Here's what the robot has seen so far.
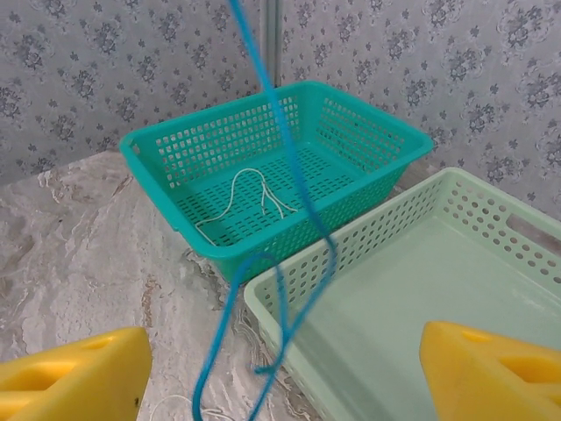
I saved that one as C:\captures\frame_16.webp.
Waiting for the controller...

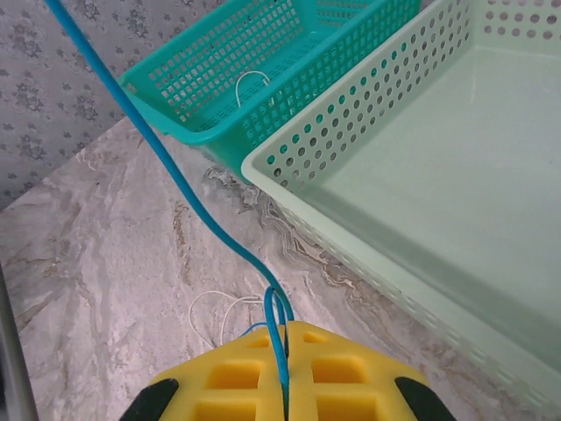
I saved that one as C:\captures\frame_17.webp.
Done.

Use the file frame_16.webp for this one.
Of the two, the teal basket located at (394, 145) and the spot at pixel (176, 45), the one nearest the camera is the teal basket located at (394, 145).
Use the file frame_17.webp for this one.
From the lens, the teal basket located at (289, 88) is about 12 inches away.
